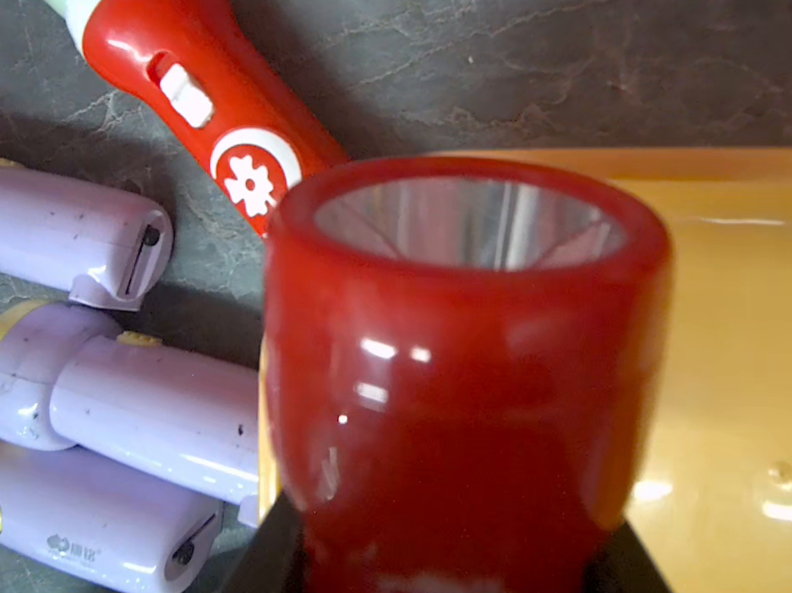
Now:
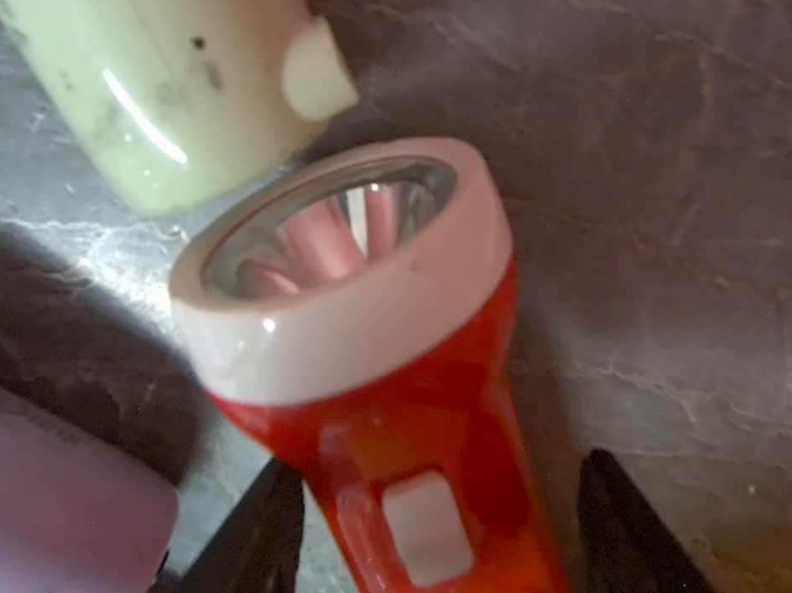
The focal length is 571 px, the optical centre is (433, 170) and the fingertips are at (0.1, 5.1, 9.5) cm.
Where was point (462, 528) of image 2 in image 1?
[199, 88]
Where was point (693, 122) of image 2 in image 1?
out of view
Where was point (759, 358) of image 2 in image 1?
out of view
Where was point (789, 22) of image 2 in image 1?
out of view
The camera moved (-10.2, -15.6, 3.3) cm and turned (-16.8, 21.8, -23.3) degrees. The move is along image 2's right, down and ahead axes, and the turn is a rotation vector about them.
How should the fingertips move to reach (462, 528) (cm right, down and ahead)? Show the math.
Same point in image 1: (199, 88)
Lens distortion: small
Without the rotation = (199, 88) rotated by (16.8, -21.8, 23.3) degrees = (-50, -334)
Shift in y = -334 − 528 = -862 px
Pixels from centre = -334 − 170 = -504 px
Depth = (focal length × move down − pixels from centre × move ahead) / shift = (571 × (-15.6) − (-504) × 3.3) / (-862) = (-8907.6 − (-1663.2)) / (-862) = -7244.4 / (-862) = 8.4 cm
Right of the camera ≈ 0.4 cm
Down from the camera ≈ 4.9 cm
From the fingertips = (right, down, depth) − fingertips = (0.4, 4.9, 8.4) − (0.1, 5.1, 9.5) = (0.3, -0.2, -1.1) cm
Would closing now pinch that exact spot? yes
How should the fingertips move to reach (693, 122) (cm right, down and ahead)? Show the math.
Same point in image 1: out of view, so can't triangulate
Depth by eye ≈ 10.6 cm
Right of the camera = (x − centre x) × depth / focal length = (693 − 433) × 10.6 / 571 = 4.8 cm
Down from the camera = (y − centre y) × depth / focal length = (122 − 170) × 10.6 / 571 = -0.9 cm
From the fingertips = (right, down, depth) − fingertips = (4.8, -0.9, 10.6) − (0.1, 5.1, 9.5) = (4.7, -6.0, 1.1) cm
Would closing now pinch that exact spot? no
